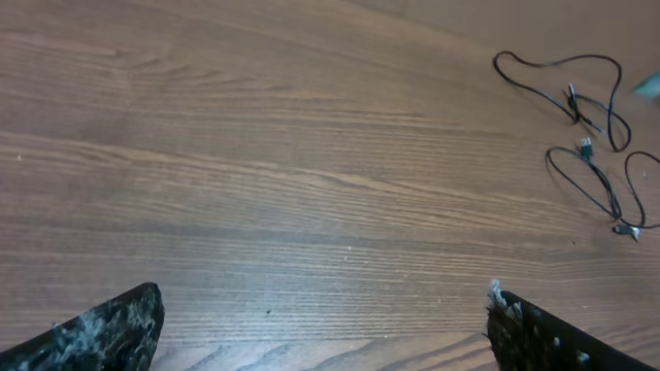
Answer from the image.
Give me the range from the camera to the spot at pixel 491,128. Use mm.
506 mm.

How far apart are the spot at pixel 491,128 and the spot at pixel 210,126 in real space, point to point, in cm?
40.4 cm.

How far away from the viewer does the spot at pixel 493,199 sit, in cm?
42.0 cm.

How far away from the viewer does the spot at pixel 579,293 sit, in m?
0.383 m.

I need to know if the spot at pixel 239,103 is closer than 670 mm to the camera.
Yes.

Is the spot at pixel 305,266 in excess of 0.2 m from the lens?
Yes.

